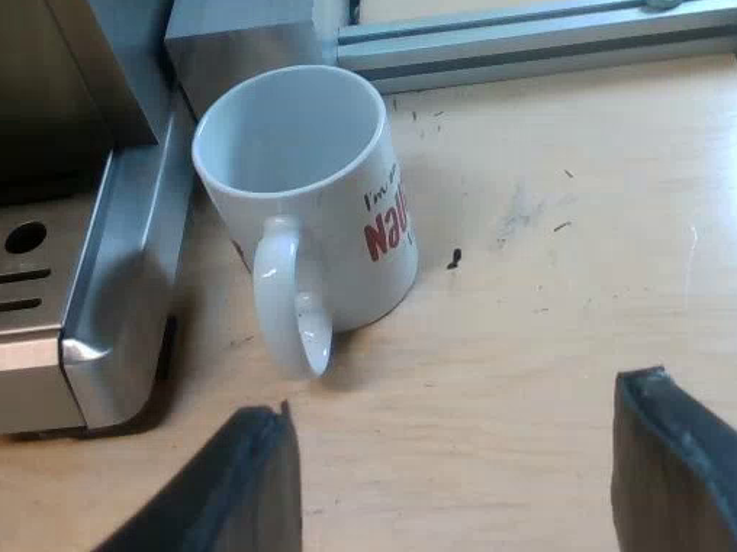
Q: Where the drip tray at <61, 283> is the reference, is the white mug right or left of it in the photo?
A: Right.
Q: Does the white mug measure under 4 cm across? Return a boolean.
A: False
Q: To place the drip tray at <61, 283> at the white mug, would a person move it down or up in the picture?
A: Up.
